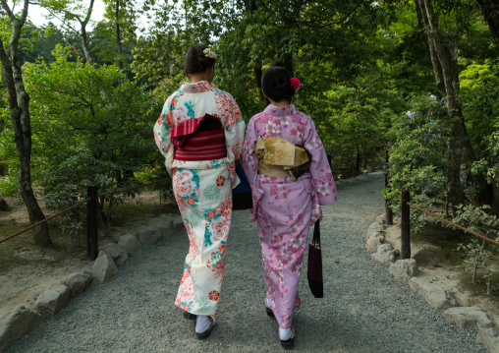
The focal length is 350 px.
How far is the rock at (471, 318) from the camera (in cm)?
260.9
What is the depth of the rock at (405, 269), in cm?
351.0
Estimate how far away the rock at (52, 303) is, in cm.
285.4
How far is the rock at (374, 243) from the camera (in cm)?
448.8
